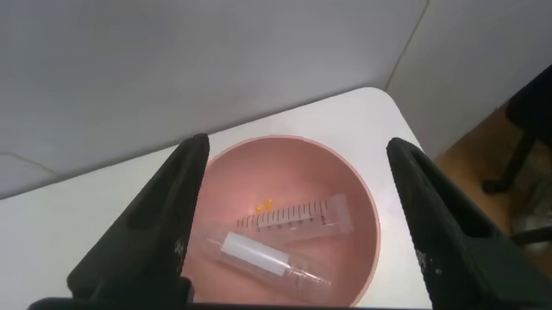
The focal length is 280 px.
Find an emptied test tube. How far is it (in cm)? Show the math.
Position in the image: (315, 219)
Opposite edges: (251, 235), (349, 212)
Span in the image = sqrt((349 - 251)^2 + (235 - 212)^2) = 101 px
Real span: about 9.1 cm
Depth = focal length * real span / span in the image = 280 * 9.1 / 101 = 25.2 cm
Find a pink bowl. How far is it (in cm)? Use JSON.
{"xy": [285, 169], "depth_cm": 25.8}
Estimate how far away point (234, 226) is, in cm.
26.0
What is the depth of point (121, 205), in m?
0.295
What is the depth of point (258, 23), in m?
0.208
